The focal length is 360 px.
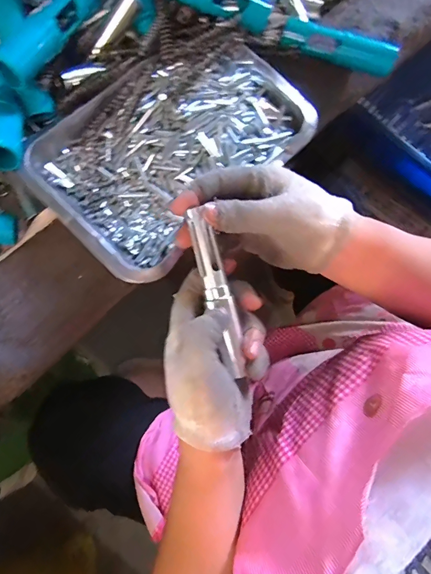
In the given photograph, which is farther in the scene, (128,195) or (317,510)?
(128,195)

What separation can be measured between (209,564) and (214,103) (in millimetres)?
384

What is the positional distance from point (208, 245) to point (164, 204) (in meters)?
0.111

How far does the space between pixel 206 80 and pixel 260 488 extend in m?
0.362

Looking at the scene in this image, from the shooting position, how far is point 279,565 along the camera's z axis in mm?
213

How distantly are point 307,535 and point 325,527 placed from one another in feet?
0.039

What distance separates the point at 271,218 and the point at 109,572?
37.15 inches

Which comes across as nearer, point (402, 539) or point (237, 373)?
point (402, 539)

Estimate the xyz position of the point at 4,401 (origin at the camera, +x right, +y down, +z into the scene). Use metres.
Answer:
(-0.201, 0.109, 0.343)

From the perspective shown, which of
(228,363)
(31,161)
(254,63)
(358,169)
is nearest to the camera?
(228,363)

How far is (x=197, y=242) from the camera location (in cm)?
26.1

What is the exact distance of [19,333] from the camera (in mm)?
338

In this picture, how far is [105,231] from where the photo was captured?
341 millimetres

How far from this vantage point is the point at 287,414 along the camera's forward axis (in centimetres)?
30.5

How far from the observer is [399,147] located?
0.633 meters

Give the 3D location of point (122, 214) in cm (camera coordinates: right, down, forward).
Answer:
(-8.9, -6.9, 34.8)

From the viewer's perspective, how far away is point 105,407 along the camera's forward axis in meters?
0.573

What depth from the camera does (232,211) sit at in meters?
0.250

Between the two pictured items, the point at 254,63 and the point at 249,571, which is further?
the point at 254,63

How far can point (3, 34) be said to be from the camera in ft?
1.060

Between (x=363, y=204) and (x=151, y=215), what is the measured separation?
590mm

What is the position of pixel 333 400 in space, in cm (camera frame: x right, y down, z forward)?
(8.8, 8.5, 27.3)

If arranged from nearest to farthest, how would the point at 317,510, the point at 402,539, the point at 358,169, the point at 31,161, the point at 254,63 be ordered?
the point at 402,539 < the point at 317,510 < the point at 31,161 < the point at 254,63 < the point at 358,169
